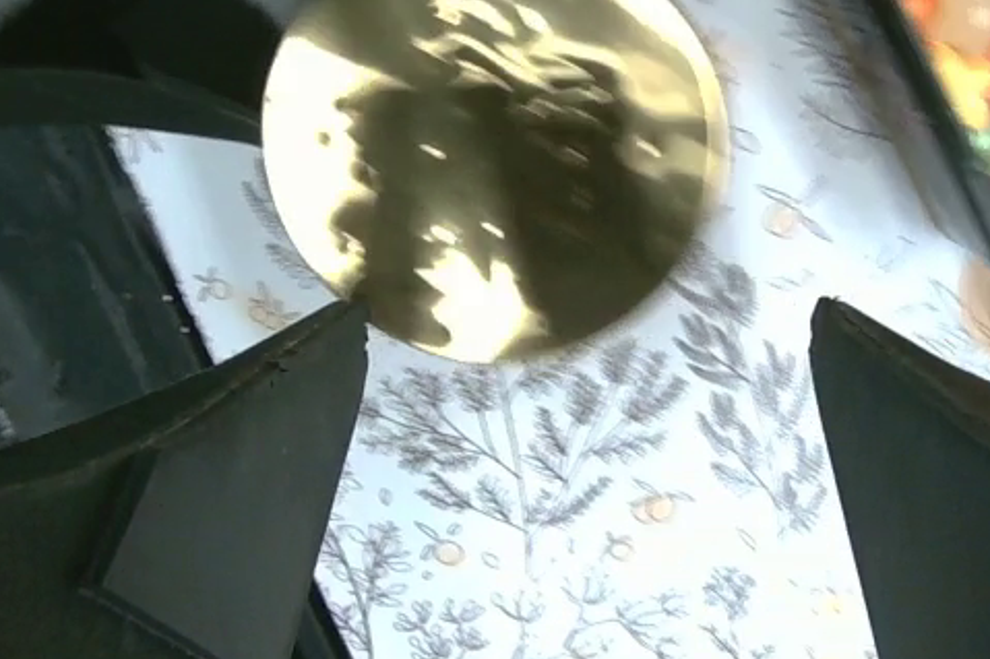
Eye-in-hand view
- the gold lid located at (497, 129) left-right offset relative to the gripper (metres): left by 0.016
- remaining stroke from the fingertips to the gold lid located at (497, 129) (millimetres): 23
